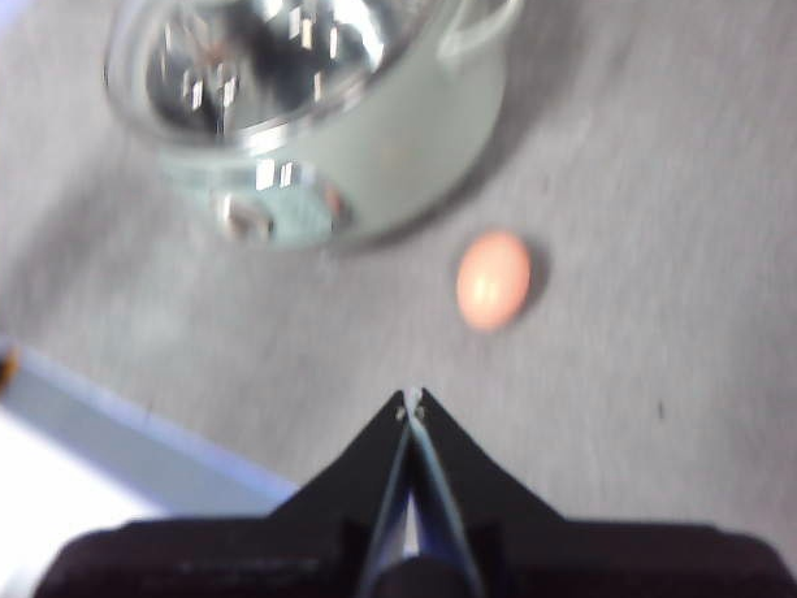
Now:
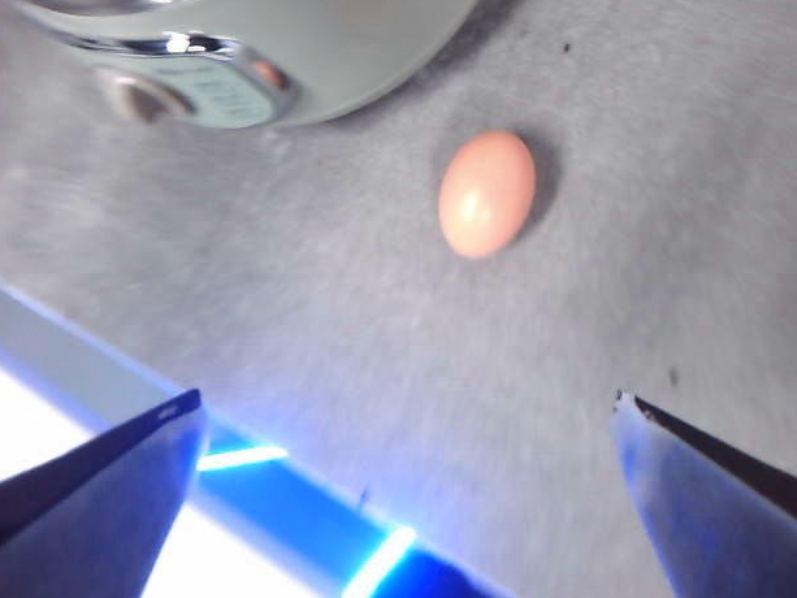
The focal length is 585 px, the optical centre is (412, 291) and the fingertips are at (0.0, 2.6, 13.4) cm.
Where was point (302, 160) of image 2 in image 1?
[349, 274]
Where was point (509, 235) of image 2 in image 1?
[512, 308]
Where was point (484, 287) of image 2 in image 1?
[497, 356]
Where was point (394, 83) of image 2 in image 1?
[419, 208]
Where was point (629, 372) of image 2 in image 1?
[622, 411]
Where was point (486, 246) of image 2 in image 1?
[495, 320]
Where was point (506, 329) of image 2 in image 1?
[517, 386]
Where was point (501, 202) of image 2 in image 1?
[505, 284]
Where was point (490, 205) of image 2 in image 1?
[496, 286]
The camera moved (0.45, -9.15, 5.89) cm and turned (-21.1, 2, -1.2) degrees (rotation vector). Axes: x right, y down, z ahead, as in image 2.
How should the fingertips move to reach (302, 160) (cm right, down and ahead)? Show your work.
Same point in image 1: (349, 274)
Lens distortion: small
Corrected for the turn = (349, 274) rotated by (21.1, -2, 1.2) degrees = (325, 43)
Shift in y = 43 − 160 = -117 px
Pixels from centre = 43 − 291 = -248 px
Depth = (focal length × move down − pixels from centre × move ahead) ÷ shift = (585 × (-9.15) − (-248) × 5.89) ÷ (-117) = (-5352.75 − (-1460.72)) ÷ (-117) = -3892.03 ÷ (-117) = 33.3 cm
Right of the camera = (x − centre x) × depth ÷ focal length = (302 − 412) × 33.3 ÷ 585 = -6.3 cm
Down from the camera = (y − centre y) × depth ÷ focal length = (160 − 291) × 33.3 ÷ 585 = -7.5 cm
From the fingertips = (right, down, depth) − fingertips = (-6.3, -7.5, 33.3) − (0.0, 2.6, 13.4) = (-6.3, -10.1, 19.9) cm
Between the fingers? no
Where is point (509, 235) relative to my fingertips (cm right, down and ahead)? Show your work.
Same point in image 1: (512, 308)
Lens distortion: small
Corrected for the turn = (512, 308) rotated by (21.1, -2, 1.2) degrees = (498, 87)
Shift in y = 87 − 235 = -148 px
Pixels from centre = 87 − 291 = -204 px
Depth = (focal length × move down − pixels from centre × move ahead) ÷ shift = (585 × (-9.15) − (-204) × 5.89) ÷ (-148) = (-5352.75 − (-1201.56)) ÷ (-148) = -4151.19 ÷ (-148) = 28.0 cm
Right of the camera = (x − centre x) × depth ÷ focal length = (509 − 412) × 28.0 ÷ 585 = 4.6 cm
Down from the camera = (y − centre y) × depth ÷ focal length = (235 − 291) × 28.0 ÷ 585 = -2.7 cm
From the fingertips = (right, down, depth) − fingertips = (4.6, -2.7, 28.0) − (0.0, 2.6, 13.4) = (4.6, -5.3, 14.6) cm
Between the fingers? no
